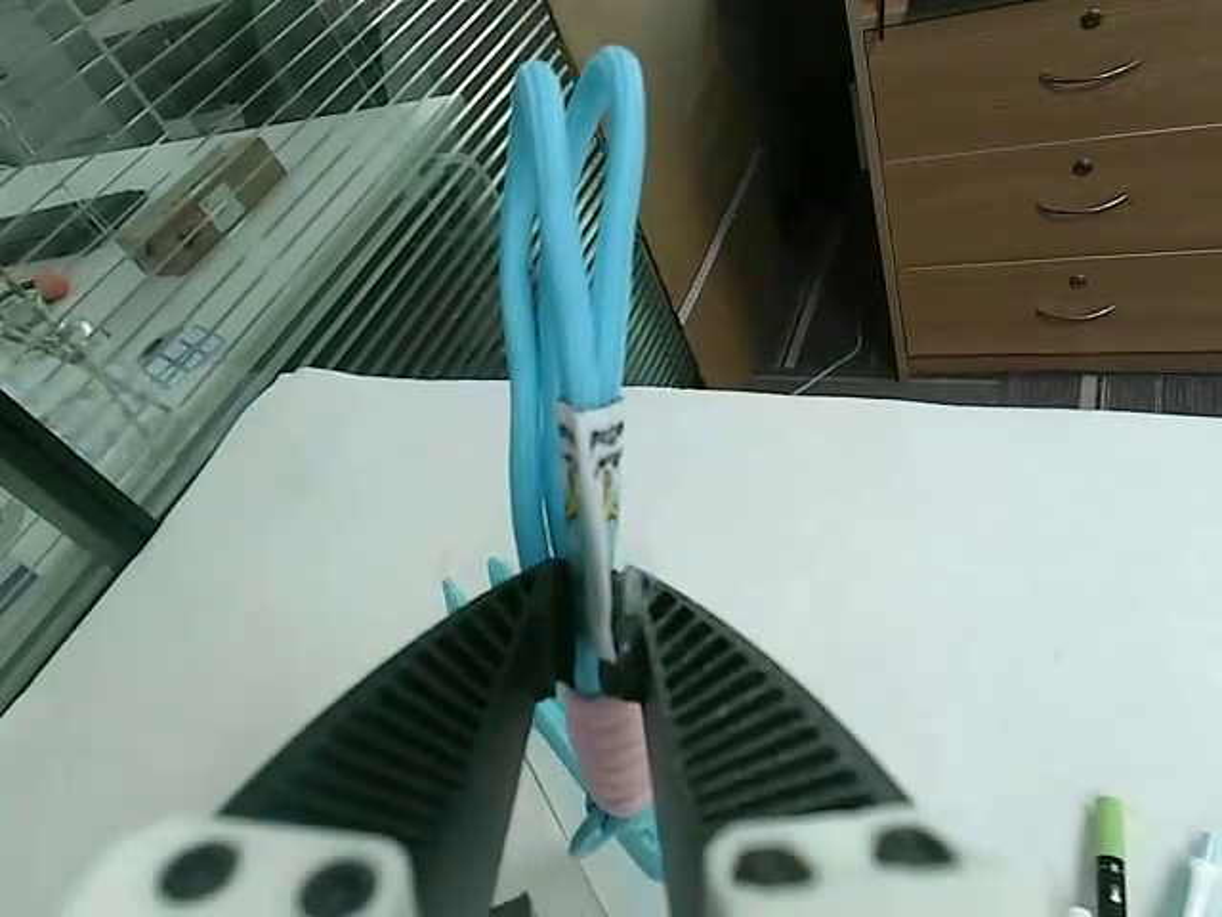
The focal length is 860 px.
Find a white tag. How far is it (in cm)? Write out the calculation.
Position in the image: (592, 434)
Opposite edges: (590, 409), (590, 637)
Span in pixels = 637 - 409 = 228 px
Real span ≈ 3.6 cm
Depth = focal length * real span / span in pixels = 860 * 3.6 / 228 = 13.6 cm
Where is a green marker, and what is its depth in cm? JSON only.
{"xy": [1110, 816], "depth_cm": 34.5}
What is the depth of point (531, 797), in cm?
43.2
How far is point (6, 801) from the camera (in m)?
0.559
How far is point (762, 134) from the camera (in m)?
1.780
